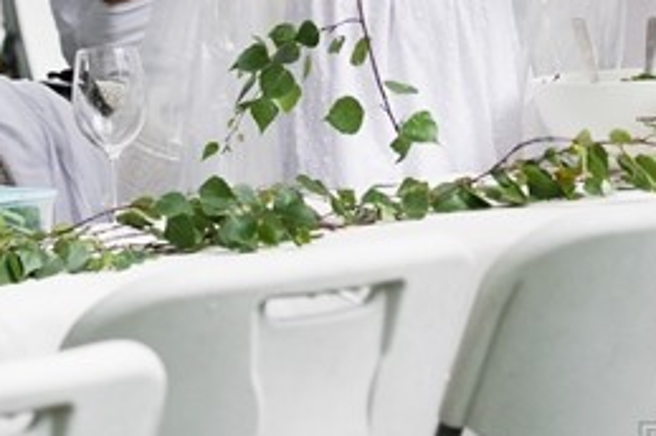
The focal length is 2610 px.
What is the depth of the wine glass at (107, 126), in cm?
338.5
